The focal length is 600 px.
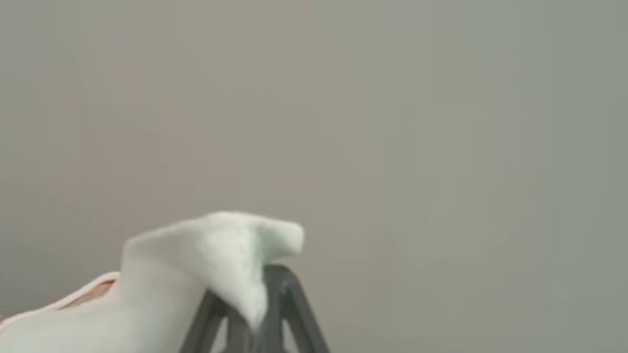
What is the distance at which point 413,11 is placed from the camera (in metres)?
0.33

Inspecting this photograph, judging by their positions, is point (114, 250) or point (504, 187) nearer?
point (504, 187)

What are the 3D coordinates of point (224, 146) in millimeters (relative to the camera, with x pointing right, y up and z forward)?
(-58, 18, 379)

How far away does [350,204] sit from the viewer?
380mm

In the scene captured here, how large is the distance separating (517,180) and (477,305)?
0.09m

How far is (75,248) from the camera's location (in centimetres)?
43.9

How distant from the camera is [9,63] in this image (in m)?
0.38

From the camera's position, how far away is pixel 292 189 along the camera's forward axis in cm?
38.3

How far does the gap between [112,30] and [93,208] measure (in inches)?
5.24

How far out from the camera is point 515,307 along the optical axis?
0.39 metres

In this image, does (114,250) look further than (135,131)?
Yes

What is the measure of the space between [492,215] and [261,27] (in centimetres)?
17.4

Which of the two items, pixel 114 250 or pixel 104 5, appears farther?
pixel 114 250

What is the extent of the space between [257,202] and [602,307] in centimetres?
22.1

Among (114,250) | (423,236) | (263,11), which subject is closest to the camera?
(263,11)

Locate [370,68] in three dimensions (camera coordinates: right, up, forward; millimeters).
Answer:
(30, 59, 342)

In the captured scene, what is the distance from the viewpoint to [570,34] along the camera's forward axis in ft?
1.04

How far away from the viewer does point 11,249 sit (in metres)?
0.46

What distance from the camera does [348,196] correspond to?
0.38 metres

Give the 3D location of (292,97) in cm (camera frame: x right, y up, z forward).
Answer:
(-1.3, 4.6, 35.7)

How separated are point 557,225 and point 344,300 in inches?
5.52

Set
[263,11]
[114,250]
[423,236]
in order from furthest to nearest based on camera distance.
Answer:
1. [114,250]
2. [423,236]
3. [263,11]
